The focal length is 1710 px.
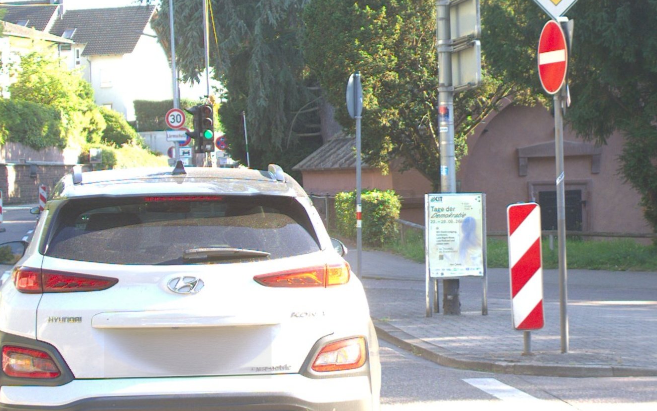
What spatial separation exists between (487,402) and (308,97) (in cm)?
4316

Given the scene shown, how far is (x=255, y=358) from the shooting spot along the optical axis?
22.9 ft

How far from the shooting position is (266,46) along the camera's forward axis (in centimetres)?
5849

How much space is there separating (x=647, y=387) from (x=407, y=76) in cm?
2176

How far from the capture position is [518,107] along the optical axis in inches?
1600

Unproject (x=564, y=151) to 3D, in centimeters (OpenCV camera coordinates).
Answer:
(571, -130, 4120)

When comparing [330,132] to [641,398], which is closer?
[641,398]

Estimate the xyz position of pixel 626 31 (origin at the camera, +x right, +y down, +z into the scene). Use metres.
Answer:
(4.79, -2.78, 27.38)

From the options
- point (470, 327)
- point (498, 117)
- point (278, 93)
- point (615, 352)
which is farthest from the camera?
point (278, 93)

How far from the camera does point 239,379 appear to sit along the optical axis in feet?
23.0

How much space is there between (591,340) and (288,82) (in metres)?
38.0

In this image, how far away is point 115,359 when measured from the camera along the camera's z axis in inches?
274

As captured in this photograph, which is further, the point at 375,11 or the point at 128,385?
the point at 375,11

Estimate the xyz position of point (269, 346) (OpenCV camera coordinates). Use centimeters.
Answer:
(-25, 58, 705)

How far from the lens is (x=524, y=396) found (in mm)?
11831

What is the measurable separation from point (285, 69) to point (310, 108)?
15.7ft

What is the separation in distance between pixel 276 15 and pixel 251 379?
153 feet

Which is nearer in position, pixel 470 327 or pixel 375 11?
pixel 470 327

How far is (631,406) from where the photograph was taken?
11.4 m

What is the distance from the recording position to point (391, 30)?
34.1 meters

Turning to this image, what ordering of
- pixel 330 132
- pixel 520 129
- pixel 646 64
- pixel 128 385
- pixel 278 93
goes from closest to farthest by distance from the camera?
pixel 128 385 → pixel 646 64 → pixel 520 129 → pixel 278 93 → pixel 330 132

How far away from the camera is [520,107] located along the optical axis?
40.9 meters

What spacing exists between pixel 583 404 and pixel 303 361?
15.8 ft
